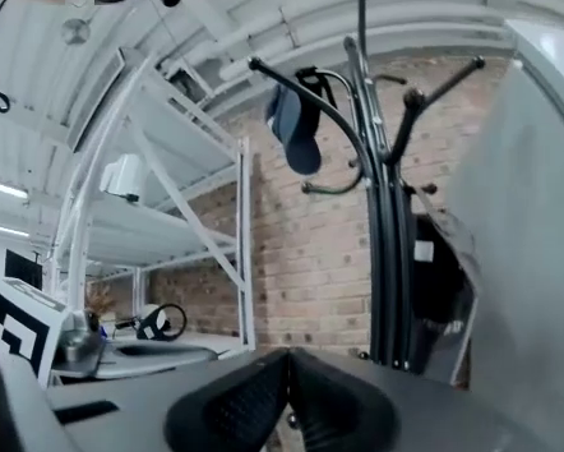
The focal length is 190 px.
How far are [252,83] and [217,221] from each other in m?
1.032

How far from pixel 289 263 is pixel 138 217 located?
0.571 metres

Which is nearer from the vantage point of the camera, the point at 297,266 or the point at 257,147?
the point at 297,266

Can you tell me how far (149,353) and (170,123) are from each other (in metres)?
0.806

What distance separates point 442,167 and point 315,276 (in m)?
0.682

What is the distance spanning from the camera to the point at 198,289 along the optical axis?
0.982m

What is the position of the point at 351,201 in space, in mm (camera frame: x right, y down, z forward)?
(281, -105, 757)

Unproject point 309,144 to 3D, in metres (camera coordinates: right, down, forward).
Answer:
(0.048, -0.148, 0.339)

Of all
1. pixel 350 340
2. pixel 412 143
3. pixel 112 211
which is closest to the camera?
pixel 112 211

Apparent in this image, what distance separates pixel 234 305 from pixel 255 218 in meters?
0.432

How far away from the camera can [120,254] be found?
84.5cm

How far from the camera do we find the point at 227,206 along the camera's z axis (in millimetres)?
1044

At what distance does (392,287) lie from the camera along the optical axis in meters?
0.207

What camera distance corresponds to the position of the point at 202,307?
0.941 metres

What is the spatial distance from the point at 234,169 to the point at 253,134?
1.003 feet

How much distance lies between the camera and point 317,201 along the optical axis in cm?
82.2

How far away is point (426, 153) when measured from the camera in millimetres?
671

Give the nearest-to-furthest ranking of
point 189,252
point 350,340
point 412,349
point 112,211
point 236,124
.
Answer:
point 412,349
point 112,211
point 350,340
point 189,252
point 236,124

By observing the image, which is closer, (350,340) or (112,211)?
(112,211)

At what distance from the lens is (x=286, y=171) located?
3.062 ft

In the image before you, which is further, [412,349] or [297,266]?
[297,266]

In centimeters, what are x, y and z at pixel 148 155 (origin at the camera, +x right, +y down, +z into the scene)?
(-37.9, -20.9, 48.5)

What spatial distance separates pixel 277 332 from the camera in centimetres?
73.0
